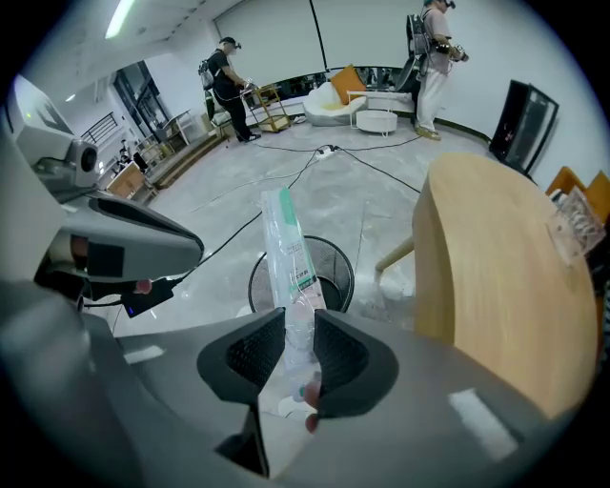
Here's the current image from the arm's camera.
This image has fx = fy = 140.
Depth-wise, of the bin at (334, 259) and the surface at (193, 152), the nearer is the bin at (334, 259).
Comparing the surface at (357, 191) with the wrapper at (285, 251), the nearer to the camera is the wrapper at (285, 251).
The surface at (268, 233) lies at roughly 145 mm from the camera.
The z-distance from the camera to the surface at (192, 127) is 2468 mm.
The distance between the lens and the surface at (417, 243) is 203 mm.
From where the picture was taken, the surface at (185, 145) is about 2719 mm away.
